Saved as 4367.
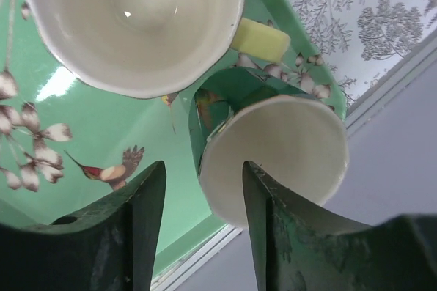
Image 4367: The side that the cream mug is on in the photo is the left.
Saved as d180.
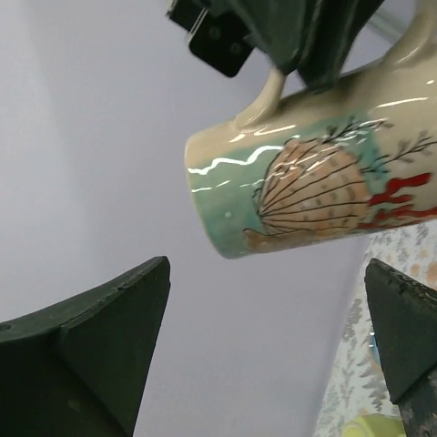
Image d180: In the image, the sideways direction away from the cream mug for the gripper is left.
